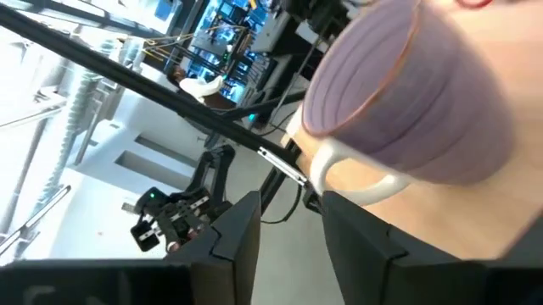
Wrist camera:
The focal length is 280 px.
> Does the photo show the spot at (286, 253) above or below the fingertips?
Below.
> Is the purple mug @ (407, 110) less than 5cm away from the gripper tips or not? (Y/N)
N.
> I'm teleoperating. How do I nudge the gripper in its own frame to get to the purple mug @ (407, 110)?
Right by 5.0cm / up by 3.1cm / forward by 2.4cm.
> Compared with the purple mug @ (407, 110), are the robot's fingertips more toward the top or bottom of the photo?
Bottom.
